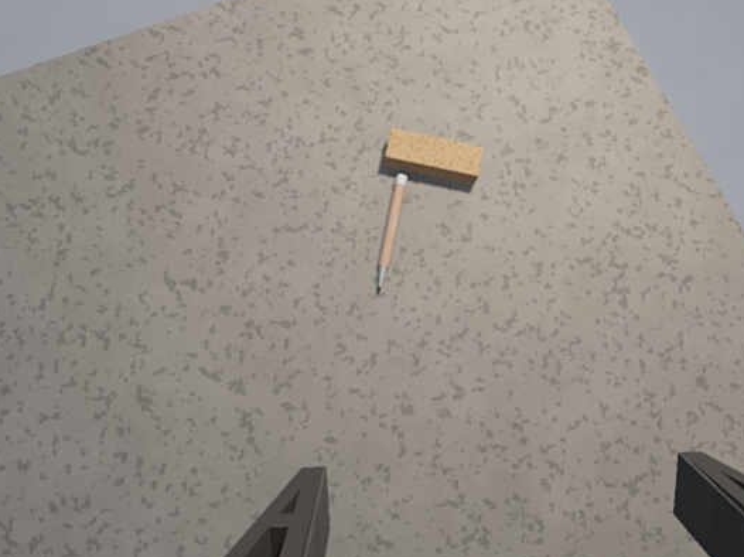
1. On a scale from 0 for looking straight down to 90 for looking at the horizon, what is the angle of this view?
9°
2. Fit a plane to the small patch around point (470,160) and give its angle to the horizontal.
0°
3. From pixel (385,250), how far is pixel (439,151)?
4.1in
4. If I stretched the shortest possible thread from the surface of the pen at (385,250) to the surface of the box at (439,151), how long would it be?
0.3in
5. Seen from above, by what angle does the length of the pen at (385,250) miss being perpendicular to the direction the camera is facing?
79°
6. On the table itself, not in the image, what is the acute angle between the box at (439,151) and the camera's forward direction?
74°
